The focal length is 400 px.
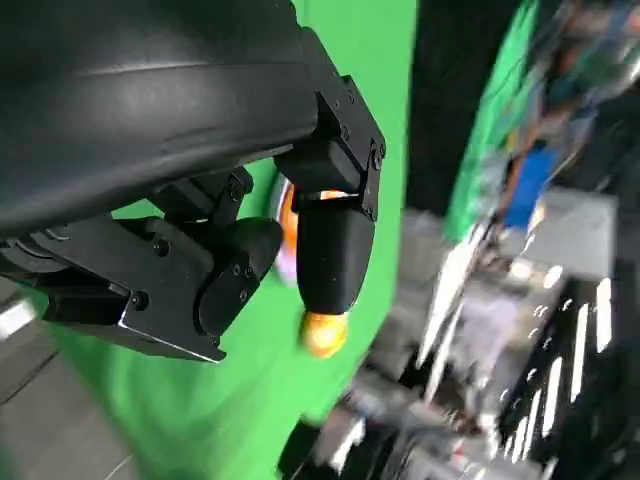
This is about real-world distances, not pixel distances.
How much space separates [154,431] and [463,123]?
0.94 m

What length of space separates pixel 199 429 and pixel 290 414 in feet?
0.74

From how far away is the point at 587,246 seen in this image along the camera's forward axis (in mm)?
1735

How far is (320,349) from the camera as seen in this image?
551 millimetres

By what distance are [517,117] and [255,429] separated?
1.27 meters

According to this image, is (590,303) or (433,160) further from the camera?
(590,303)

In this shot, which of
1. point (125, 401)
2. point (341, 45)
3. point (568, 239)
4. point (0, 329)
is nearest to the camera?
point (125, 401)

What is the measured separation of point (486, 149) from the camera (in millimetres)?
1063

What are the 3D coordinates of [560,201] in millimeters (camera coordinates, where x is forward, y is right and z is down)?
(1833, 1102, -189)

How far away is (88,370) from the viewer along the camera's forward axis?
270mm

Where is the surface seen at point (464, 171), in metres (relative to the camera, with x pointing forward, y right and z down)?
(1.073, 0.379, -0.192)

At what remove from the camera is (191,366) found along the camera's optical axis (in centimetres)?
35.3

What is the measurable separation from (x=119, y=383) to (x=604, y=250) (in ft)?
6.56

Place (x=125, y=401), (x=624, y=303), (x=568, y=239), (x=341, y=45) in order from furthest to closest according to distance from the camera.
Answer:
(x=624, y=303) → (x=568, y=239) → (x=341, y=45) → (x=125, y=401)

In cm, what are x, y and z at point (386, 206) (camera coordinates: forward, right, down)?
(72.4, 11.2, -6.4)

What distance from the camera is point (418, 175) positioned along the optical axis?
116.7cm

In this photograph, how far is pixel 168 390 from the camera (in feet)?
1.11

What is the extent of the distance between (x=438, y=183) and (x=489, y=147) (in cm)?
16.8

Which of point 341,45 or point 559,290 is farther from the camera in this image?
point 559,290

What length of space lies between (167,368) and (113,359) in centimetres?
5.9

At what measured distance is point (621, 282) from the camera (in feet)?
8.34

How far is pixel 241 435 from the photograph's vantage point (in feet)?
1.57

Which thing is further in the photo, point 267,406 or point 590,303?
point 590,303
